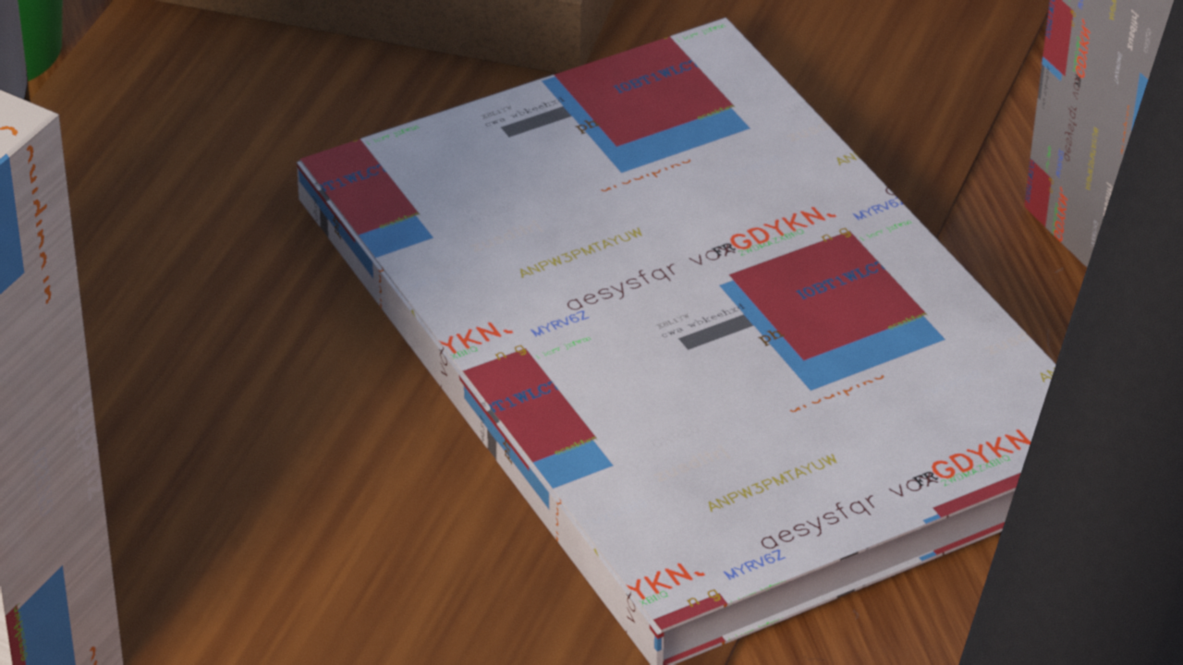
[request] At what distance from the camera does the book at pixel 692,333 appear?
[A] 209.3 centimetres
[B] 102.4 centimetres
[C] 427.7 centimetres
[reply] [B] 102.4 centimetres
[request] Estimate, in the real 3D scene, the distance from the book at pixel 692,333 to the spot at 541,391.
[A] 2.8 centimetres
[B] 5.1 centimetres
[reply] [B] 5.1 centimetres
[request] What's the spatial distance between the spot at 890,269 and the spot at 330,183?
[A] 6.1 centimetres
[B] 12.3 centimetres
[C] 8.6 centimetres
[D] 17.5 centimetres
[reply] [D] 17.5 centimetres
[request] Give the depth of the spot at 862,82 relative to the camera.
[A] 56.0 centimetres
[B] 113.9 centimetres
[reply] [B] 113.9 centimetres
